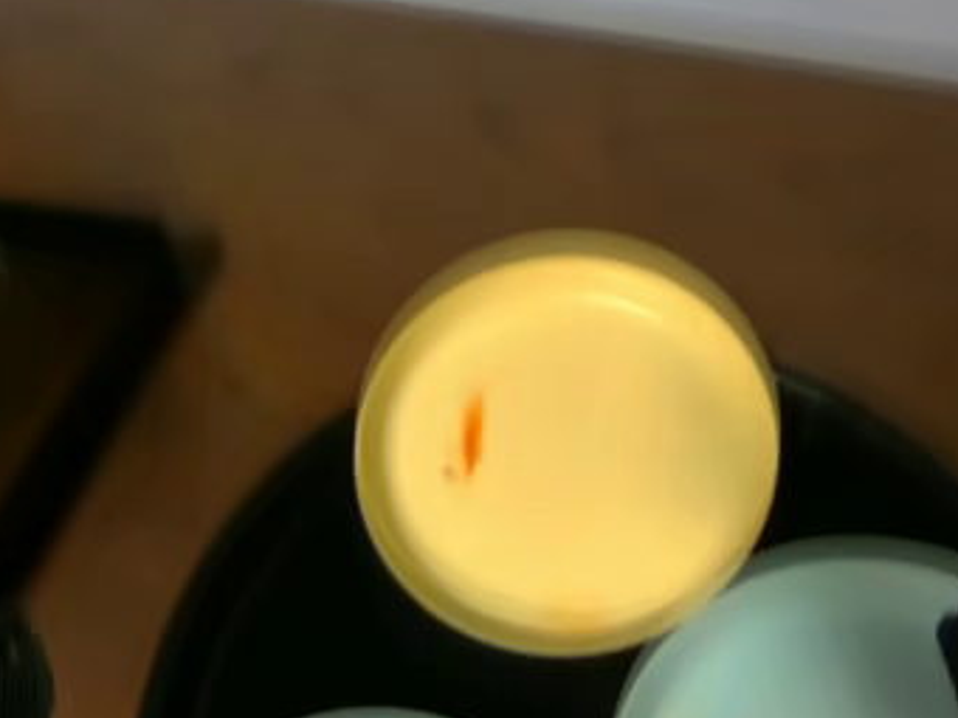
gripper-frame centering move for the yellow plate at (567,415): 0.041 metres right; 0.142 metres down
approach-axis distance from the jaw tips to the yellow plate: 0.296 metres
